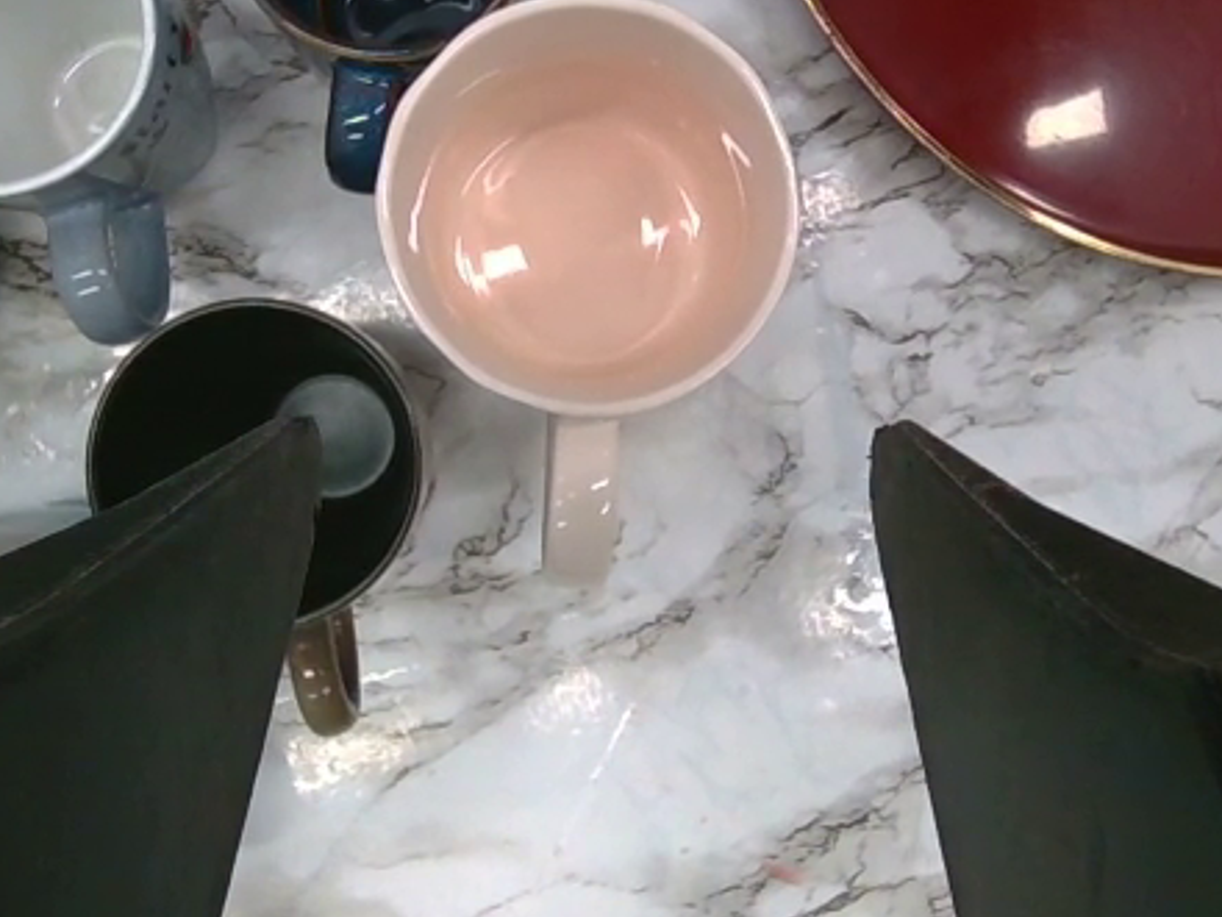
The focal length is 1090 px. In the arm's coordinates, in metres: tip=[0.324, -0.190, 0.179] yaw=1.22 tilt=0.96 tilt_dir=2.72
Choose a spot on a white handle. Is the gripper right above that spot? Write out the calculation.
White handle: at (584, 445)
Spot straight below the gripper: (569, 432)
Error right in the image ≈ 0.003 m
Error up in the image ≈ -0.003 m
Image right, in the arm's axes = (cos(yaw), sin(yaw)) = (cos(1.22), sin(1.22)) = (0.344, 0.939)
Image up, in the arm's axes = (-sin(yaw), cos(yaw)) = (-0.939, 0.344)
Move = error right × image right + error up × image up = 0.003 × (0.344, 0.939) + (-0.003) × (-0.939, 0.344) = (0.004, 0.002) m
Target = tip + move = (0.324, -0.190) + (0.004, 0.002) = (0.328, -0.188) m
Length of the move = √(0.004² + 0.002²) = 0.004 m
Lined up (within 0.02 m)? 0.004 < 0.02, so yes
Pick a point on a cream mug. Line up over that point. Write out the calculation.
Cream mug: at (584, 182)
Spot straight below the gripper: (569, 432)
Error right in the image ≈ 0.006 m
Error up in the image ≈ 0.064 m
Image right, in the arm's axes = (cos(yaw), sin(yaw)) = (cos(1.22), sin(1.22)) = (0.344, 0.939)
Image up, in the arm's axes = (-sin(yaw), cos(yaw)) = (-0.939, 0.344)
Move = error right × image right + error up × image up = 0.006 × (0.344, 0.939) + 0.064 × (-0.939, 0.344) = (-0.058, 0.028) m
Target = tip + move = (0.324, -0.190) + (-0.058, 0.028) = (0.266, -0.162) m
Length of the move = √((-0.058)² + 0.028²) = 0.064 m
Lined up to begin with (within 0.02 m)? 0.064 ≥ 0.02, so no
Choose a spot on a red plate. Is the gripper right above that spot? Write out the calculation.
Red plate: at (1215, 65)
Spot straight below the gripper: (569, 432)
Error right in the image ≈ 0.197 m
Error up in the image ≈ 0.106 m
Image right, in the arm's axes = (cos(yaw), sin(yaw)) = (cos(1.22), sin(1.22)) = (0.344, 0.939)
Image up, in the arm's axes = (-sin(yaw), cos(yaw)) = (-0.939, 0.344)
Move = error right × image right + error up × image up = 0.197 × (0.344, 0.939) + 0.106 × (-0.939, 0.344) = (-0.032, 0.221) m
Target = tip + move = (0.324, -0.190) + (-0.032, 0.221) = (0.292, 0.031) m
Length of the move = √((-0.032)² + 0.221²) = 0.223 m
Lined up (within 0.02 m)? 0.223 ≥ 0.02, so no
